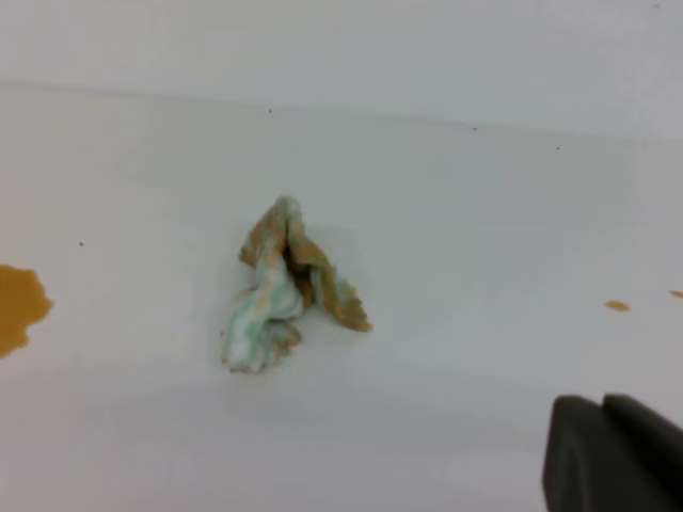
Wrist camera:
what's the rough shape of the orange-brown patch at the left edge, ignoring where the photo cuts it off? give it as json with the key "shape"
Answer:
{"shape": "round"}
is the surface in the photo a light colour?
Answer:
yes, it is
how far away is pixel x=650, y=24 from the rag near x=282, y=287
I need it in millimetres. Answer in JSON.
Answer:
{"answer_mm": 404}
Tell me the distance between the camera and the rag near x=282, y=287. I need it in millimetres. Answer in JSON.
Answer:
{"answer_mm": 338}
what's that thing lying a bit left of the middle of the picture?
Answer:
it's a crumpled piece of cloth.
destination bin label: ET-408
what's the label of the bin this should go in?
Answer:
it should go in the bin labelled ET-408.
